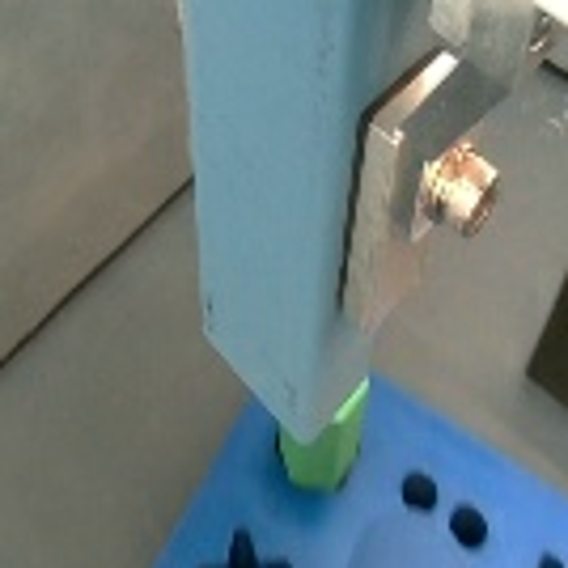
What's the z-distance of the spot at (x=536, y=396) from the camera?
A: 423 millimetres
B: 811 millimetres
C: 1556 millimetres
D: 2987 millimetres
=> A
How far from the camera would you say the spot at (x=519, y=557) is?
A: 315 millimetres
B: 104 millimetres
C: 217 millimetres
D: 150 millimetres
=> A
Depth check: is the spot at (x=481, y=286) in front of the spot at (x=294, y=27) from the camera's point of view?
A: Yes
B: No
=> B
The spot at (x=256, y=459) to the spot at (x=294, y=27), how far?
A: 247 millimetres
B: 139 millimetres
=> A
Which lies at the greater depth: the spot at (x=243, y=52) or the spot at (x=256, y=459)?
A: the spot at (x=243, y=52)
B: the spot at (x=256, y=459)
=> B
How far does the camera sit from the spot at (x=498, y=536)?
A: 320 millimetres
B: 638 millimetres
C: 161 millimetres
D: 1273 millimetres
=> A
